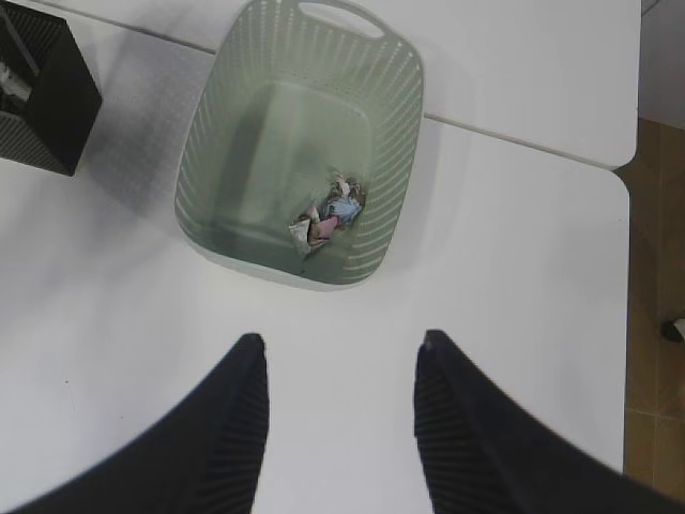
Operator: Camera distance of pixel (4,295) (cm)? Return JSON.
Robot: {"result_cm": 38.6}
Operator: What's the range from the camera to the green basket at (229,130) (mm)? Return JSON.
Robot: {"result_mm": 447}
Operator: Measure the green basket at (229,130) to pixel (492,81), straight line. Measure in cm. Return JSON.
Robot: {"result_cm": 26.6}
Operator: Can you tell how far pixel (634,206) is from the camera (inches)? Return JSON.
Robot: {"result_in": 55.4}
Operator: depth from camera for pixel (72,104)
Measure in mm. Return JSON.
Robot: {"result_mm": 380}
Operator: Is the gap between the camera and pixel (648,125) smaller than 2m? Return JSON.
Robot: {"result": true}
